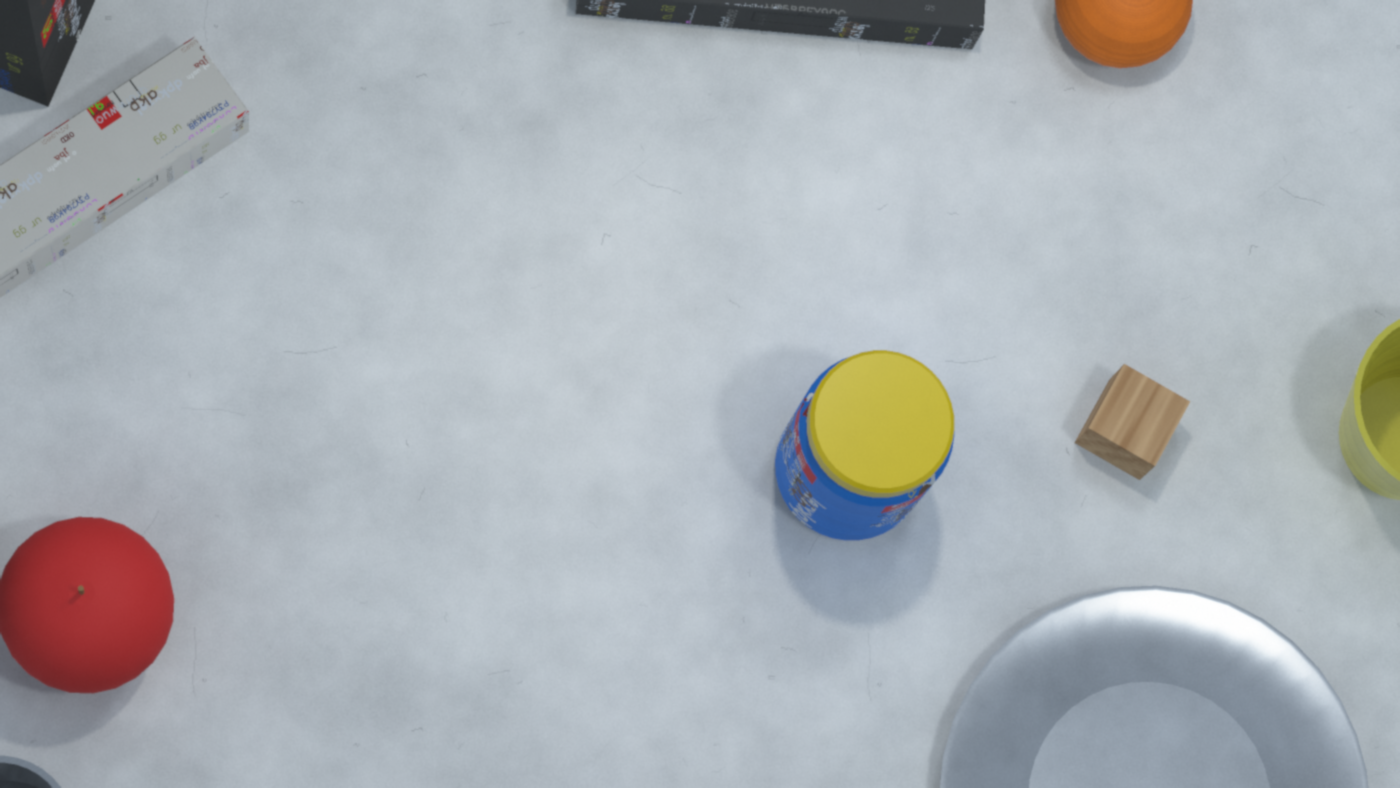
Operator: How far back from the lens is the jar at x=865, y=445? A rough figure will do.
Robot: The camera is 1.8 metres from the jar at x=865, y=445.
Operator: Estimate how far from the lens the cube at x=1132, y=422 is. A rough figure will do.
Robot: About 1.9 metres from the camera.
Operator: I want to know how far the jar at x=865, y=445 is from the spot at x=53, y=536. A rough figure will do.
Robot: Approximately 0.4 metres.
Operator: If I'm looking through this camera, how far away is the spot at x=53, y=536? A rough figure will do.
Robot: Close to 1.8 metres.
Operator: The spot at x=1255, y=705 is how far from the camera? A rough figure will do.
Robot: Maybe 1.9 metres.
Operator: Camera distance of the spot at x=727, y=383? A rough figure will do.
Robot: I'd estimate 1.9 metres.
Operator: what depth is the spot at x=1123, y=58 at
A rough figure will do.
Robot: About 1.9 metres.
